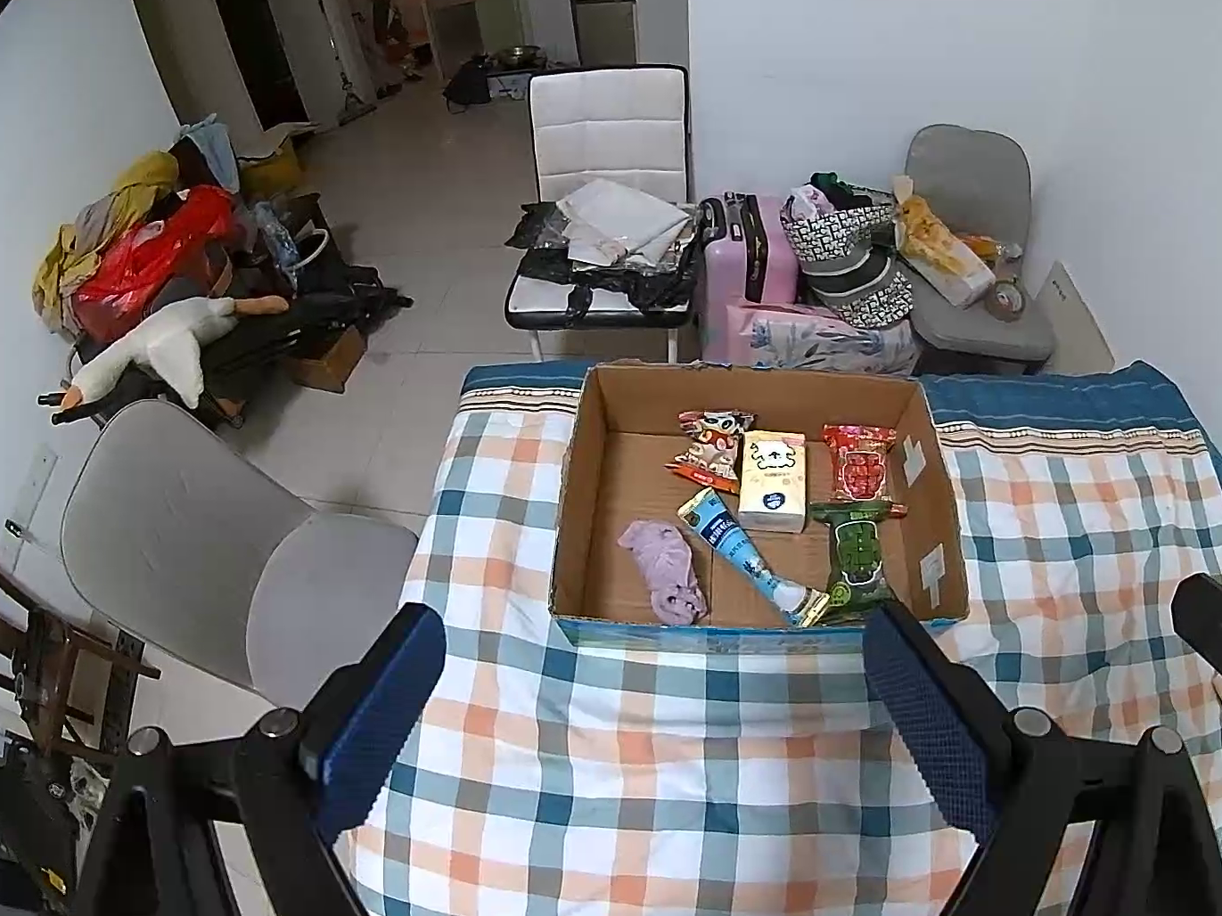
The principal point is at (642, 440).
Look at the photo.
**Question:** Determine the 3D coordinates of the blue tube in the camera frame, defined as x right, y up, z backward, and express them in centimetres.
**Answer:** (8.3, -9.3, -50.6)

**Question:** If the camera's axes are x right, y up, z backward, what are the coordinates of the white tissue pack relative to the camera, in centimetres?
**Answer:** (11.7, -2.7, -52.4)

